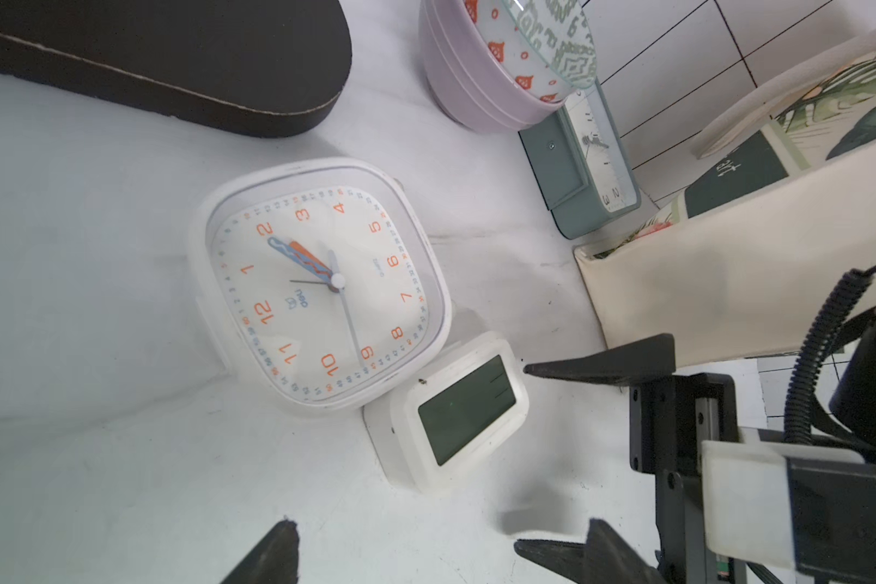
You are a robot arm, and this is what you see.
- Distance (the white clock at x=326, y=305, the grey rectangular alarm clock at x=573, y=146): 10.0 inches
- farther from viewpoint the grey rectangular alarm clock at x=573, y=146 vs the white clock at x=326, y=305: the grey rectangular alarm clock
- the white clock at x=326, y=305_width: 3.6 inches
